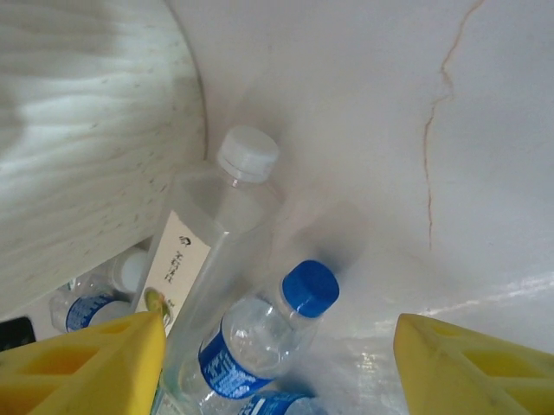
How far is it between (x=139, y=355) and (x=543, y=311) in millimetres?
173

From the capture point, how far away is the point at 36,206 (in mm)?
151

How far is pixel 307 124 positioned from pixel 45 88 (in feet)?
0.414

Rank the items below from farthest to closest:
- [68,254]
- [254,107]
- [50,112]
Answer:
[254,107] > [68,254] > [50,112]

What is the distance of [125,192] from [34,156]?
54 millimetres

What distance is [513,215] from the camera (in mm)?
149

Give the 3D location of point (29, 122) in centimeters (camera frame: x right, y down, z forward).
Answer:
(-10.3, -3.6, 14.1)

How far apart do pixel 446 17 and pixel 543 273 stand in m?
0.119

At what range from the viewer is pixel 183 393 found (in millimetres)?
268

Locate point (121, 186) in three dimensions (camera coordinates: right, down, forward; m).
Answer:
(-0.086, -0.012, 0.189)

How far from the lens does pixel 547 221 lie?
0.467 feet

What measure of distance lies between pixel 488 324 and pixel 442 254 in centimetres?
4.2

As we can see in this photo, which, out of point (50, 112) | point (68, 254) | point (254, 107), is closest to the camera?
point (50, 112)

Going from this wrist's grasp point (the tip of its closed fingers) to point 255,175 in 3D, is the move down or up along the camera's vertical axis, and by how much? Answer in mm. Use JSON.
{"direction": "up", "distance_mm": 52}

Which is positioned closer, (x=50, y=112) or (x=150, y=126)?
(x=50, y=112)

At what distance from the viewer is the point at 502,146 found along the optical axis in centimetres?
14.2

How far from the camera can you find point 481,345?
0.072 metres

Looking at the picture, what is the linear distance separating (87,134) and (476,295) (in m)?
0.207

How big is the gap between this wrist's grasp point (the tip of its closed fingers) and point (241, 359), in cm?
13.2

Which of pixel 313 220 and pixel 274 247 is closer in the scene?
pixel 313 220

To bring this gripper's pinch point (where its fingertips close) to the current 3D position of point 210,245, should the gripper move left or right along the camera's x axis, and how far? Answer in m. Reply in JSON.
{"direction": "left", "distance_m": 0.037}

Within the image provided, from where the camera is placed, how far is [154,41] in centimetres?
19.8

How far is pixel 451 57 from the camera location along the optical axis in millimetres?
142

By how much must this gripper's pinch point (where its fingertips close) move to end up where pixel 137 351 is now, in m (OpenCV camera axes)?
(-0.033, -0.001, -0.017)

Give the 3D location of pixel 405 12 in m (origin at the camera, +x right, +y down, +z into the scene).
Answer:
(0.056, -0.085, 0.146)

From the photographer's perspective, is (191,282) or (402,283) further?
(191,282)

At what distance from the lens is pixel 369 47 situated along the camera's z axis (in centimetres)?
15.9
